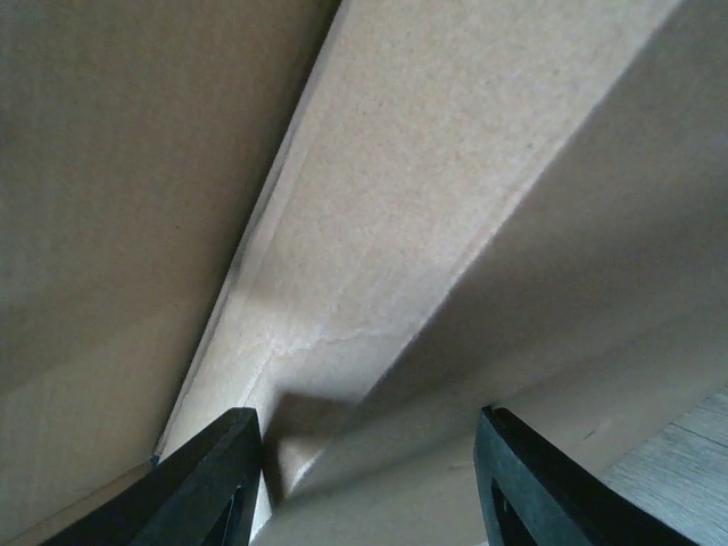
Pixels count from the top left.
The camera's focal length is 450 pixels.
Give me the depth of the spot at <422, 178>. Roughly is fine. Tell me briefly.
That's 7 centimeters.
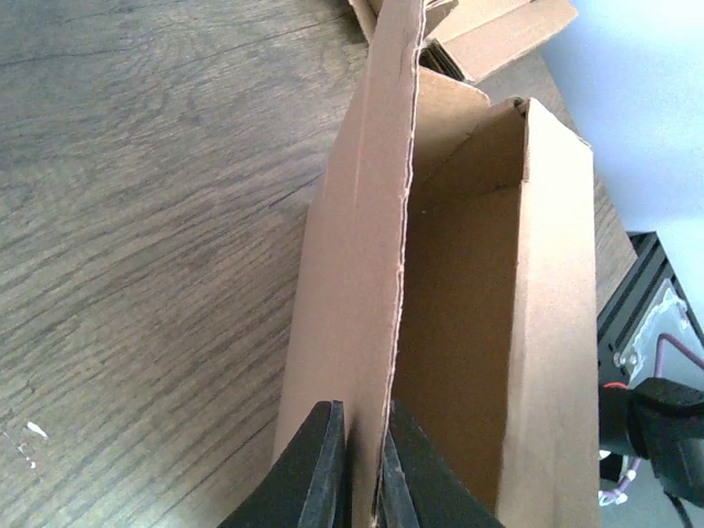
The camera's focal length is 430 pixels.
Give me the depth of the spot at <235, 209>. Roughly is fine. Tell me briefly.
That's 30 centimeters.
